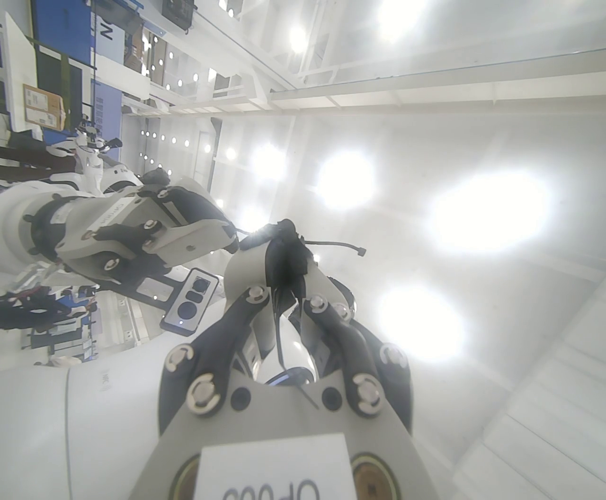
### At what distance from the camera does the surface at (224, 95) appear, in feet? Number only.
14.1

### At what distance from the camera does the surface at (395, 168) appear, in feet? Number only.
8.8

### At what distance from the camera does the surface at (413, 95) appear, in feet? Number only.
6.1

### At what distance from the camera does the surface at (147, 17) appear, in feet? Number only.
7.2

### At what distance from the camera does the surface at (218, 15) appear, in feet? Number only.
7.7

